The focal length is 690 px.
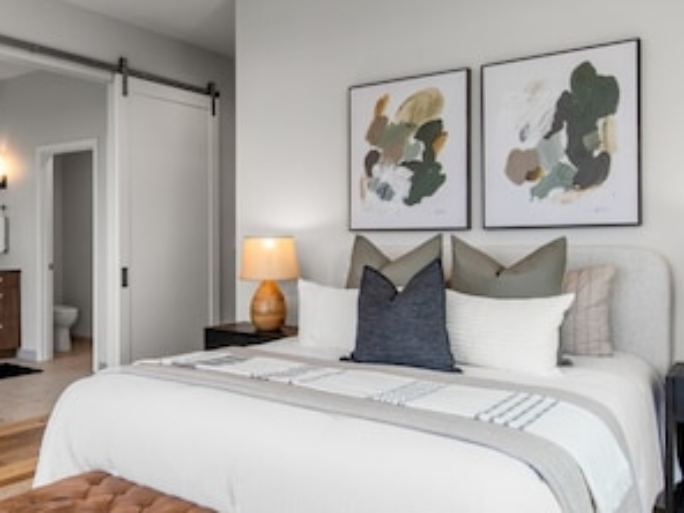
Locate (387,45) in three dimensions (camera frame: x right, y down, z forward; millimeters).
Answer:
(230, -1217, 4060)

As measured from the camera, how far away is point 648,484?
8.98ft

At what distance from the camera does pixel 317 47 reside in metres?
4.27

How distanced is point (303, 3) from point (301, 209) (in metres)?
1.29

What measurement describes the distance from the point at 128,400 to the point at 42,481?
1.68 feet

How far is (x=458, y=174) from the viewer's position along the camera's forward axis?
383cm

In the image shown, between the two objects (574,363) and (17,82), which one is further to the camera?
(17,82)

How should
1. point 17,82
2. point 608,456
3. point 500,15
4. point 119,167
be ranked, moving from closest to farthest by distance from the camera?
point 608,456
point 500,15
point 119,167
point 17,82

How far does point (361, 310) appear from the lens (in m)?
3.12

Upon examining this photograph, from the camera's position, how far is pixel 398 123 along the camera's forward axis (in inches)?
157

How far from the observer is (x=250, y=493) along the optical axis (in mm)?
1916

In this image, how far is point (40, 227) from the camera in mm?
6443

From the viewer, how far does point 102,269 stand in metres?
5.20

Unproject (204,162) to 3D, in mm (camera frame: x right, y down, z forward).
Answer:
(-1196, -809, 5809)

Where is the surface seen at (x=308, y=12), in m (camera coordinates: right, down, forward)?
(-0.23, -1.52, 4.30)

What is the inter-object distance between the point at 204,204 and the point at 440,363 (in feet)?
11.1

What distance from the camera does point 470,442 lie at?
1863mm

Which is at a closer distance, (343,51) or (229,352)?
(229,352)

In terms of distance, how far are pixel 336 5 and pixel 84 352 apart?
4.66 meters

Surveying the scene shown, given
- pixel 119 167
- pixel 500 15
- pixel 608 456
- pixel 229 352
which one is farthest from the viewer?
pixel 119 167

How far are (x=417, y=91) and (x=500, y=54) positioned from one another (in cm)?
45

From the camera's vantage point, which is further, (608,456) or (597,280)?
(597,280)

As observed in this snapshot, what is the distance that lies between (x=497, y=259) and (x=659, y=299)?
69 cm
